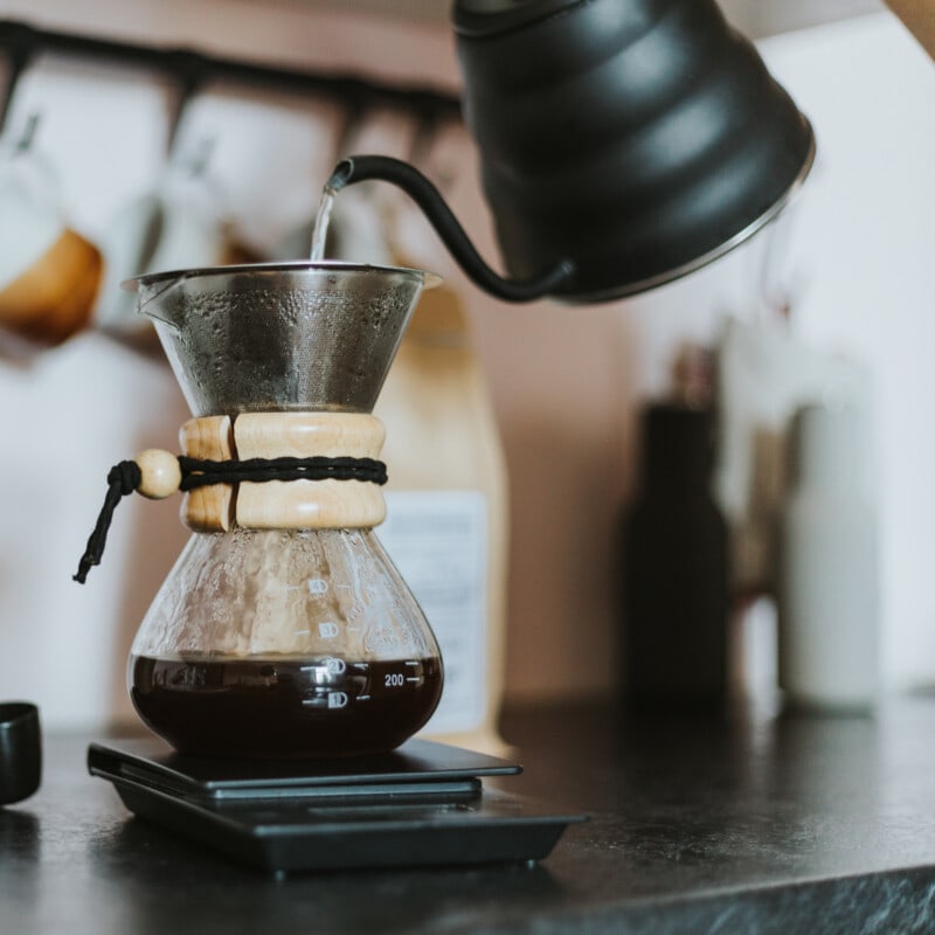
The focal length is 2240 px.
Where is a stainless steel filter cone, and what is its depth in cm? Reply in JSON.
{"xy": [282, 334], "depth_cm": 79.7}
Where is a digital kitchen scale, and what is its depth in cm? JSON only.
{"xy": [332, 807], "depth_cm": 74.7}
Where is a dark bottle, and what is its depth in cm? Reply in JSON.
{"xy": [674, 569], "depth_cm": 130.4}
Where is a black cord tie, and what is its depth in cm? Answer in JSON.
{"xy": [224, 473], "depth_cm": 79.8}
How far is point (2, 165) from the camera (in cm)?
112.7
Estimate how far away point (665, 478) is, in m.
1.309
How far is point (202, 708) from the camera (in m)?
0.778
